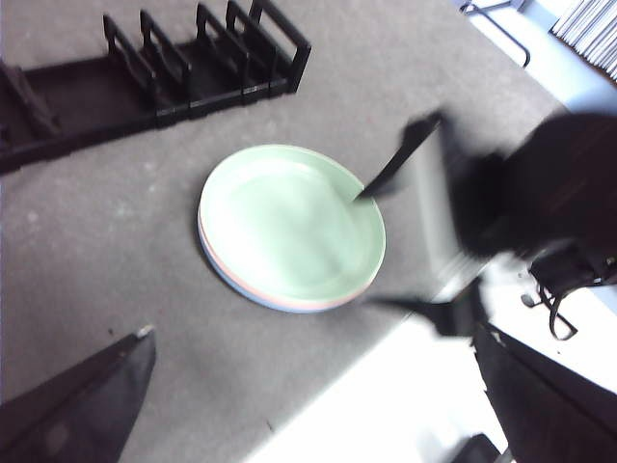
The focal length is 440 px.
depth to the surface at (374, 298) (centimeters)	48.5
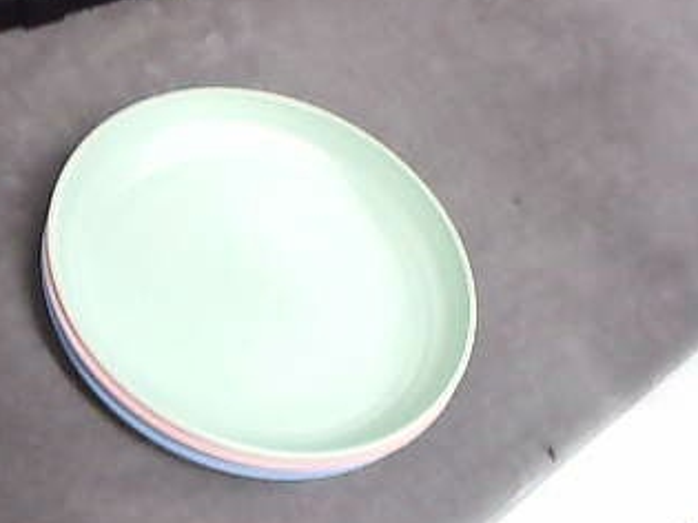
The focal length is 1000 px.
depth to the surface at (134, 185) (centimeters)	48.6
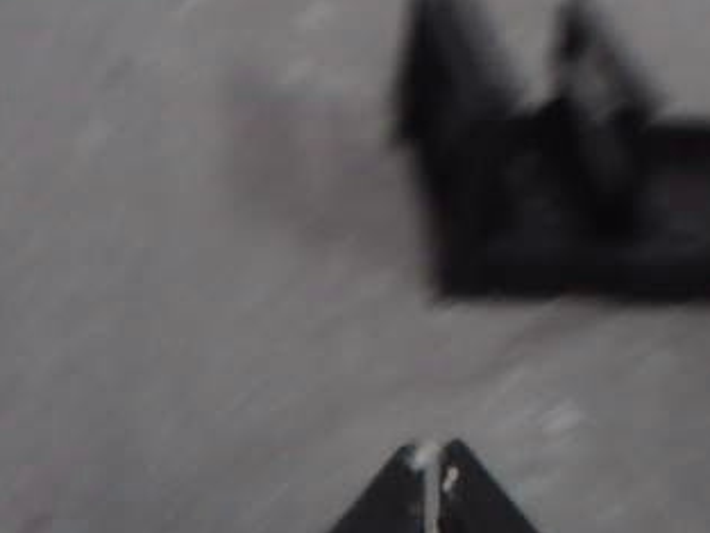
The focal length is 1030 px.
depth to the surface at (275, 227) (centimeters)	37.8
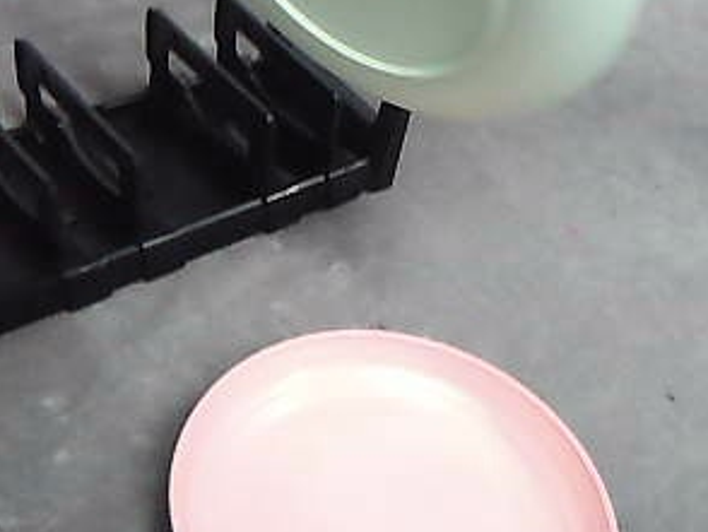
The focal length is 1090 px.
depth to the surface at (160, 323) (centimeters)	56.2
